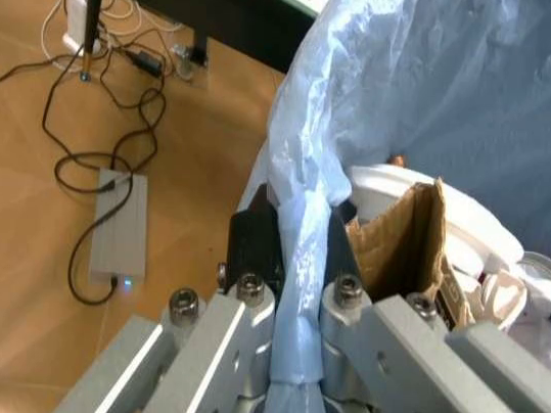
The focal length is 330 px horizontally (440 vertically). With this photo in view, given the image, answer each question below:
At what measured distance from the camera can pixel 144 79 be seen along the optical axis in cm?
117.5

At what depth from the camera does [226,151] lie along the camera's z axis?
119.9 cm

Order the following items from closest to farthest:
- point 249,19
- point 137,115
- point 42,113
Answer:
point 249,19, point 42,113, point 137,115

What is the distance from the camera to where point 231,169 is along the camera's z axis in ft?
3.85

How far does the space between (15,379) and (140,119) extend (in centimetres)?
67.0

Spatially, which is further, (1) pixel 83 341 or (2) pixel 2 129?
(2) pixel 2 129

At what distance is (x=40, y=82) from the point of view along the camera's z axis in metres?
0.96

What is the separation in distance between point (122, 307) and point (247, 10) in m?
0.73

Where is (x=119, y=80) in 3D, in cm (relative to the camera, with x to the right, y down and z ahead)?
(-54.9, -33.2, 111.6)

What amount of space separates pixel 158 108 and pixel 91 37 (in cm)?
26.7

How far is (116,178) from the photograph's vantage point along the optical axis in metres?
0.90

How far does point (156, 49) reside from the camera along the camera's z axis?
1.27 meters

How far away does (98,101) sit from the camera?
1031 mm

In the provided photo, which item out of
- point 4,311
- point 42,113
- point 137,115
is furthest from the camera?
point 137,115

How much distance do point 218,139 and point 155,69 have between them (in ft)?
1.02

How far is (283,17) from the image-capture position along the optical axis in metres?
0.21

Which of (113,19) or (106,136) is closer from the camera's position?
(106,136)

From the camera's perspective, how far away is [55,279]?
28.98 inches

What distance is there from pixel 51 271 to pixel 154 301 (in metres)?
0.24

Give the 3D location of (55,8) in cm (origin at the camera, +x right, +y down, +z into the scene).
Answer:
(-79.5, -53.7, 112.8)

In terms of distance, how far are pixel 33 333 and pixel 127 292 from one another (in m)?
0.20

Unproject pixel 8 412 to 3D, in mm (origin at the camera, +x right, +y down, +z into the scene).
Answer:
(-511, 296, 592)

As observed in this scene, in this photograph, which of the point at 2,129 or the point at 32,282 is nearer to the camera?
the point at 32,282
